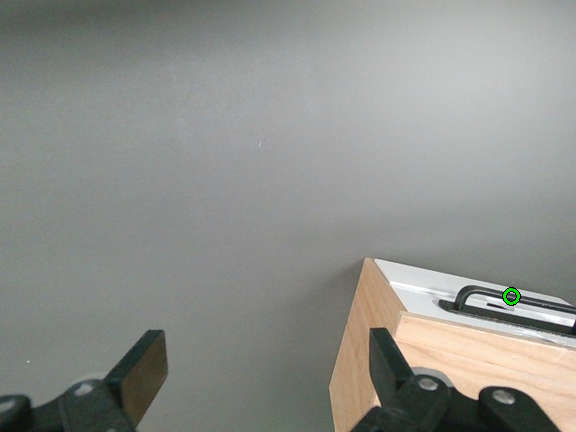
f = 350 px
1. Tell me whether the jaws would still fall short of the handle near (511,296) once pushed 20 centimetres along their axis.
Yes.
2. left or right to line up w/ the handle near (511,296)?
right
